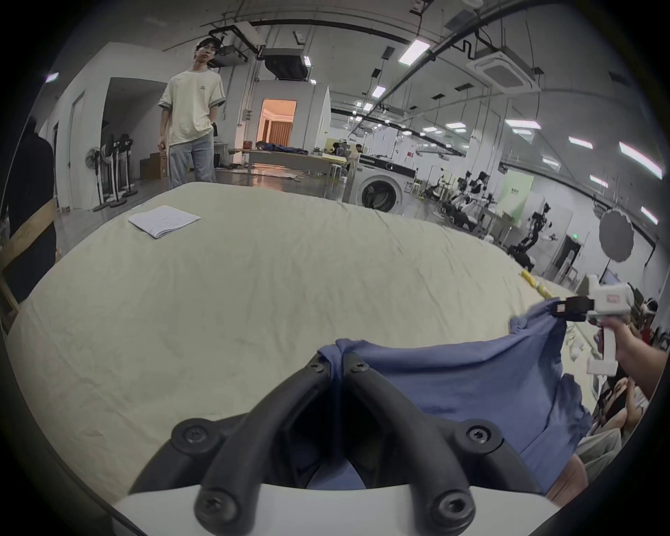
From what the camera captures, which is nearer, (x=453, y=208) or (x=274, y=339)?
(x=274, y=339)

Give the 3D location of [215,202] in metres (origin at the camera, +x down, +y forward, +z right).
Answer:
(-0.233, 0.589, -0.421)

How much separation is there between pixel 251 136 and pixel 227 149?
103.0cm

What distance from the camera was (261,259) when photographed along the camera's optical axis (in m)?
0.376

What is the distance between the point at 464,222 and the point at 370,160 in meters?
3.790

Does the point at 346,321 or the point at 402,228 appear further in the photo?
the point at 402,228

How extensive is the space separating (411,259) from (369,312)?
0.285 metres

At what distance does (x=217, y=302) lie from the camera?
10.22 inches

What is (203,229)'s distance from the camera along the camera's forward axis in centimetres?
41.7

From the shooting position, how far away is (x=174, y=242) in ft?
1.134

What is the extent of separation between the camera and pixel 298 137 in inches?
211.29

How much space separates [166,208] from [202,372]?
57.5 centimetres

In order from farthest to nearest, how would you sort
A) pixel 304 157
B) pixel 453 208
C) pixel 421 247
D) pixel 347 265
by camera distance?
pixel 453 208
pixel 304 157
pixel 421 247
pixel 347 265

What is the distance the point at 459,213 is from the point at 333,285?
5039mm

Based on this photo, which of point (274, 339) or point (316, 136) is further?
point (316, 136)

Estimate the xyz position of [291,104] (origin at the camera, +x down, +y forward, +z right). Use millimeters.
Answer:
(-5379, 4911, -1438)

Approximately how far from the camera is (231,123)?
14.129 ft

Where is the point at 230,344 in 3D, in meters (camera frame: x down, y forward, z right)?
(0.095, 0.212, -0.130)

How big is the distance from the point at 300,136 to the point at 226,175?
2687 mm

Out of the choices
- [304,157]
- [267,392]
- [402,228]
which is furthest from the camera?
[304,157]

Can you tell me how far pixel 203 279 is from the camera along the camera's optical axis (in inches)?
11.28

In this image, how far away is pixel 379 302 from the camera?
35.3cm

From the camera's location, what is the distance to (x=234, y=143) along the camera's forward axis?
4668 millimetres
